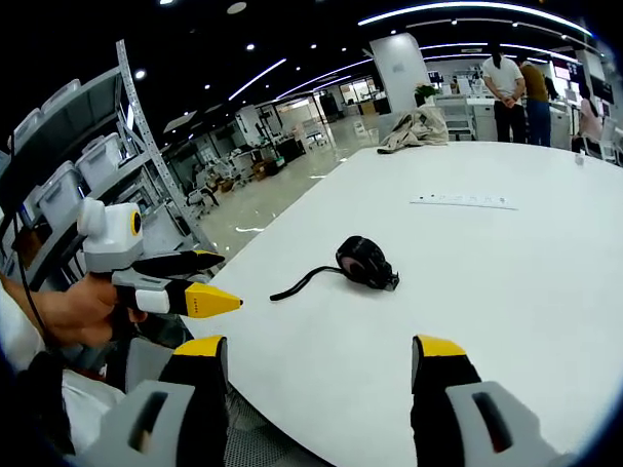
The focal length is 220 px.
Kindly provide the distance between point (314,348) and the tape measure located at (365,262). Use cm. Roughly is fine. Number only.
16

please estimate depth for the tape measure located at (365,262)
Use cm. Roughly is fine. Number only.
34

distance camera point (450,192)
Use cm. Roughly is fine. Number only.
51

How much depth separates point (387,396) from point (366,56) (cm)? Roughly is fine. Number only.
427

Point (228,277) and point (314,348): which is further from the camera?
point (228,277)

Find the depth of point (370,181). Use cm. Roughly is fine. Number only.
75

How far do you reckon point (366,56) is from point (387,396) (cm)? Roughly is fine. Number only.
687

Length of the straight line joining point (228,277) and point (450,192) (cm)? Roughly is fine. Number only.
67

